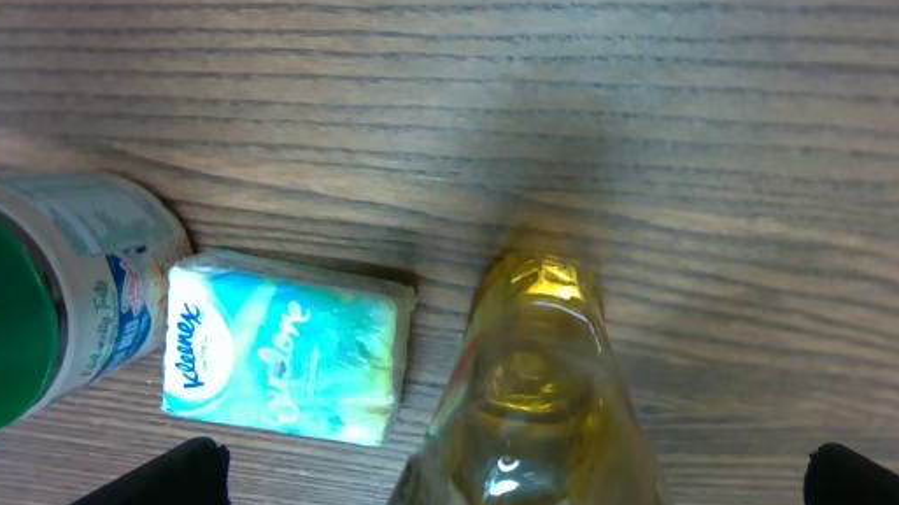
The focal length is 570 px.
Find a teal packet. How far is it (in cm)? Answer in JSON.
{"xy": [286, 337], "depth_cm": 17.6}
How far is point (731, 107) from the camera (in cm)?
18.7
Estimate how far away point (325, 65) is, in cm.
18.6
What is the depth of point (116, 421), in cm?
21.4
